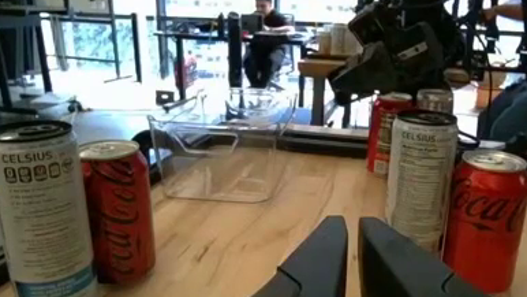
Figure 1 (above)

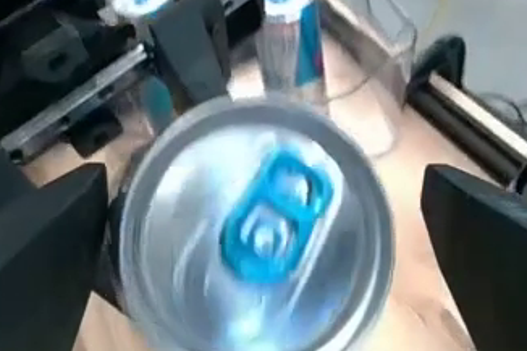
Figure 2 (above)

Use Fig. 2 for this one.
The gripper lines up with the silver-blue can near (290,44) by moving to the right.
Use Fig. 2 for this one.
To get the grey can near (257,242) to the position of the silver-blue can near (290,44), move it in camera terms 5 cm to the right, 7 cm up and 29 cm forward.
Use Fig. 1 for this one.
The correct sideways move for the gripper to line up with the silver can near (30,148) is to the left.
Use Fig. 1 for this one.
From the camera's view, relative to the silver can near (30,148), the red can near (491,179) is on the right.
